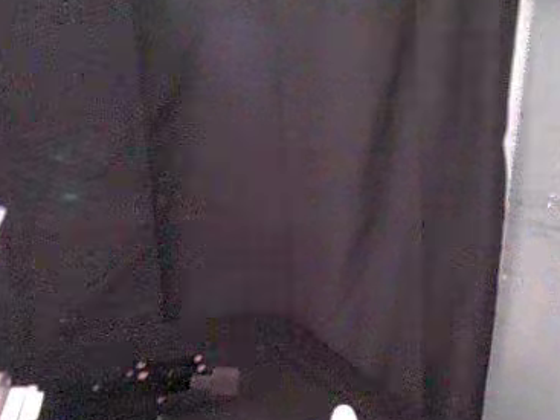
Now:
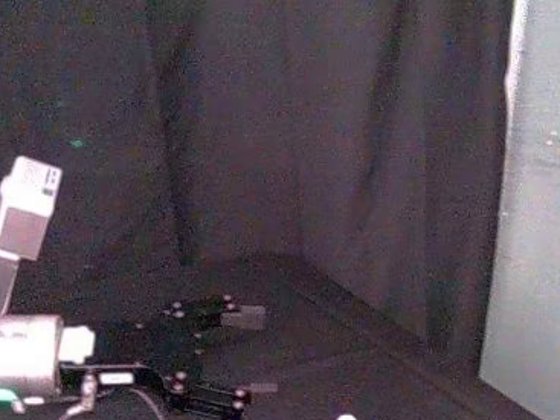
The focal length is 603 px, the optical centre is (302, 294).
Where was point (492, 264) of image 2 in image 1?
[490, 331]
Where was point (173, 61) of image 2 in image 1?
[163, 115]
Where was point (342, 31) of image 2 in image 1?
[337, 90]
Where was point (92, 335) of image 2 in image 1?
[40, 396]
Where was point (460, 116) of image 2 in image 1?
[456, 178]
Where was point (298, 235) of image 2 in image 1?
[288, 296]
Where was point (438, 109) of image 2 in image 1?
[434, 170]
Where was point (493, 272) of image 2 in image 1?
[492, 339]
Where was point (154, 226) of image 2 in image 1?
[138, 282]
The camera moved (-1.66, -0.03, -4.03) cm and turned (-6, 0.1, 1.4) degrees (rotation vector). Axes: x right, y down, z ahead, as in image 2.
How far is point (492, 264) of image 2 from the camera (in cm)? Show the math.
Same point in image 1: (490, 331)
Lens distortion: small
With the camera's turn undone = (490, 331) rotated by (6, -0.1, -1.4) degrees = (489, 263)
Parallax in x = 489 - 492 = -3 px, too small to triangulate
Depth by eye: about 91.6 cm
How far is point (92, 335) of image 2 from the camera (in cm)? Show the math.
Same point in image 1: (40, 396)
Lens distortion: small
With the camera's turn undone = (40, 396) rotated by (6, -0.1, -1.4) degrees = (44, 338)
Parallax in x = 44 - 92 = -48 px
Pixels from centre = 44 - 302 = -258 px
Depth = (focal length * move right - pixels from centre * move ahead) / parallax = (603 * (-1.66) - (-258) * (-4.03)) / (-48) = (-1000.98 - 1039.74) / (-48) = -2040.72 / (-48) = 42.5 cm
